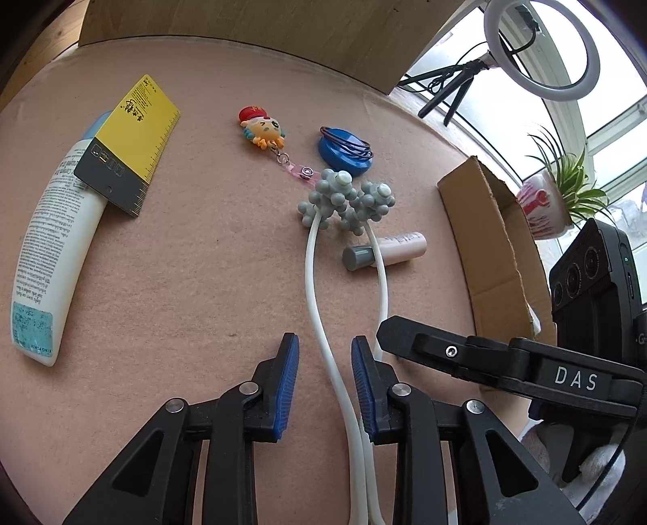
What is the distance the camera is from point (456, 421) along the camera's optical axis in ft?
0.20

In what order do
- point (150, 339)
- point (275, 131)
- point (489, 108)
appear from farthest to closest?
point (489, 108), point (275, 131), point (150, 339)

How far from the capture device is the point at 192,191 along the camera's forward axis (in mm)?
125

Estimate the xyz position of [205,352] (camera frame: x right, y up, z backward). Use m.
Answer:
(-0.056, -0.036, -0.103)

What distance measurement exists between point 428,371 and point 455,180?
0.21 meters

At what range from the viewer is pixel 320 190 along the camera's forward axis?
0.12m

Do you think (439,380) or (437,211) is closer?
(439,380)

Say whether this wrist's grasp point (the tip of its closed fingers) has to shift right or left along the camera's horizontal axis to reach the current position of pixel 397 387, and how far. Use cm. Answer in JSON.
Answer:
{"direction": "right", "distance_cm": 2.5}

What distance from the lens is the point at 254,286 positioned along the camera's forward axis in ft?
0.41

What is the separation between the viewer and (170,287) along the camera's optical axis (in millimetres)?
104

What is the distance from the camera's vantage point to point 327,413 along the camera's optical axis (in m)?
0.12

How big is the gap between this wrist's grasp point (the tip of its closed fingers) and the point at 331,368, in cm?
1.6

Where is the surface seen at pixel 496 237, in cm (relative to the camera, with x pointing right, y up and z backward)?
(16.3, 3.6, -19.5)

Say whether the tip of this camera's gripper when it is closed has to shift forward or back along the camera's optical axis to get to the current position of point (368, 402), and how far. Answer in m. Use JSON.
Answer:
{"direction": "back", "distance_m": 0.058}

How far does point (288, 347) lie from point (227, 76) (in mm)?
251

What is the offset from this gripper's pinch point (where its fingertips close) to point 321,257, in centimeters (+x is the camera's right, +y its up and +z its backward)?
(-0.2, 4.6, -2.3)

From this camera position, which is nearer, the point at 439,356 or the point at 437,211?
the point at 439,356

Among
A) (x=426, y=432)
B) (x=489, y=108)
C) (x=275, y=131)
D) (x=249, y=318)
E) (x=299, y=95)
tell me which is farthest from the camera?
(x=489, y=108)

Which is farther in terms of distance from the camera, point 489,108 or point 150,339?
point 489,108

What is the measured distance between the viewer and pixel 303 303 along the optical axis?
13.7cm

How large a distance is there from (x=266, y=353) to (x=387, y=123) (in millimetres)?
309

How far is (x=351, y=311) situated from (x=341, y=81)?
321 mm

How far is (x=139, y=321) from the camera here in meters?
0.09

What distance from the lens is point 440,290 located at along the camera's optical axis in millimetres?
203

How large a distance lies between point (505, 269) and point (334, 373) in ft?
0.59

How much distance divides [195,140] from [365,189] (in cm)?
12.0

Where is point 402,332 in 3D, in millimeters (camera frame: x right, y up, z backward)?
(40, -29, -121)
